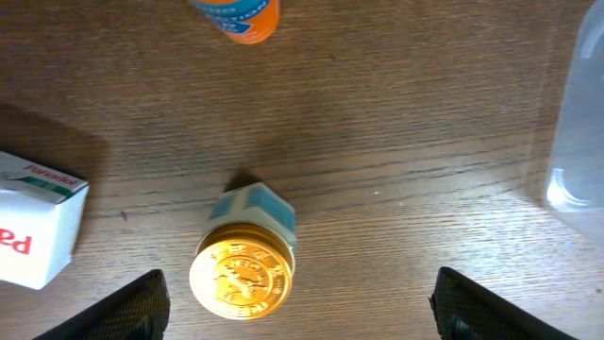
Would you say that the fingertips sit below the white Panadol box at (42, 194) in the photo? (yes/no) yes
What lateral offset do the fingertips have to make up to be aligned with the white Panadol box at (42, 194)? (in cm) 11.2 to the left
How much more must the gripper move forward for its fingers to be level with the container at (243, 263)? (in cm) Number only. 1.5
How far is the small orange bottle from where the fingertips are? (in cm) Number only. 8.1
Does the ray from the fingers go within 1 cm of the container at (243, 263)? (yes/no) no
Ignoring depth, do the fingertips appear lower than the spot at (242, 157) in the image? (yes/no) yes
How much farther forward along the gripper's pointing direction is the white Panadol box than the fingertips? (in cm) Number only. 4.3
